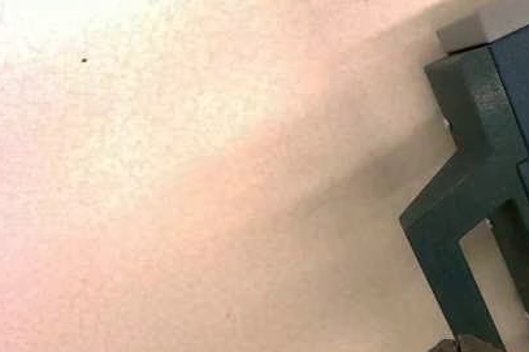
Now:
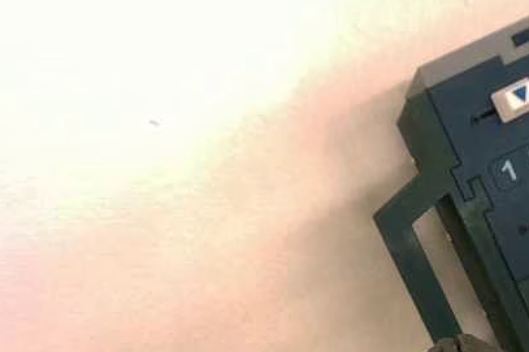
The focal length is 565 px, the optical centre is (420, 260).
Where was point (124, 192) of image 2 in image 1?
[55, 158]
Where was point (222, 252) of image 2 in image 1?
[195, 236]
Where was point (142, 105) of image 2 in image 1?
[68, 36]
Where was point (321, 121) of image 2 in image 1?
[321, 61]
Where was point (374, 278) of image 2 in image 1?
[390, 267]
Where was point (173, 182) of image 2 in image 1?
[122, 144]
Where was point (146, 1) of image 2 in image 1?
out of view
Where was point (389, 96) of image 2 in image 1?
[413, 27]
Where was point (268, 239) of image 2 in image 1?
[253, 219]
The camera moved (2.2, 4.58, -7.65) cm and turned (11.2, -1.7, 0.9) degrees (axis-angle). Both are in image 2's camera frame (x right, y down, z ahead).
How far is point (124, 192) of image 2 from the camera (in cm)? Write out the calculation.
In image 1: (55, 158)
Lens distortion: small
With the camera's turn undone = (55, 158) rotated by (-11.2, 1.7, -0.9) degrees = (83, 276)
Disparity in y = 276 - 192 = 84 px
Pixels from centre = 276 - 260 = 16 px
Depth = (focal length * move down - pixels from centre * move ahead) / disparity = (565 * 4.58 - 16 * (-7.65)) / 84 = (2587.7 - (-122.4)) / 84 = 2710.1 / 84 = 32.3 cm
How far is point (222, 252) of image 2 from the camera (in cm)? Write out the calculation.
In image 1: (195, 236)
Lens distortion: small
With the camera's turn undone = (195, 236) rotated by (-11.2, 1.7, -0.9) degrees = (212, 350)
Disparity in y = 350 - 252 = 98 px
Pixels from centre = 350 - 260 = 90 px
Depth = (focal length * move down - pixels from centre * move ahead) / disparity = (565 * 4.58 - 90 * (-7.65)) / 98 = (2587.7 - (-688.5)) / 98 = 3276.2 / 98 = 33.4 cm
